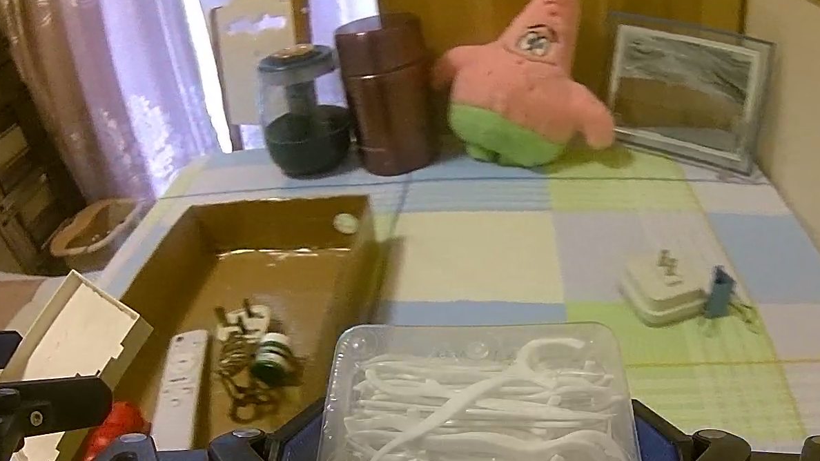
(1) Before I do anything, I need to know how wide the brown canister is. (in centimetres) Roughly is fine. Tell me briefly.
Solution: Approximately 10cm.
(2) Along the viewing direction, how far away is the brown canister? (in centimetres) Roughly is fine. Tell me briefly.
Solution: Somewhere near 55cm.
